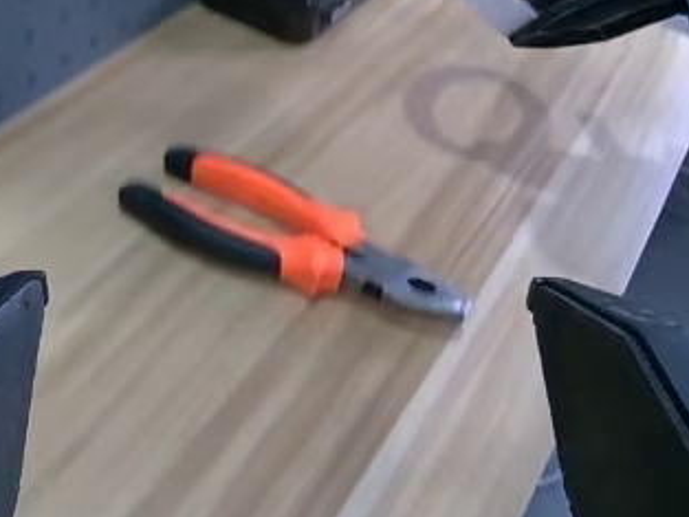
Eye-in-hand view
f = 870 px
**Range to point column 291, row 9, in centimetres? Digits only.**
49.2

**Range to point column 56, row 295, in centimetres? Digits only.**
33.5

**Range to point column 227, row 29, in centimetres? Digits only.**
50.5

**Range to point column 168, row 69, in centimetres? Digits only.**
46.4

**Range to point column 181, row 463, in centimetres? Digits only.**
29.3

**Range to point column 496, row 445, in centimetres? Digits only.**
32.5

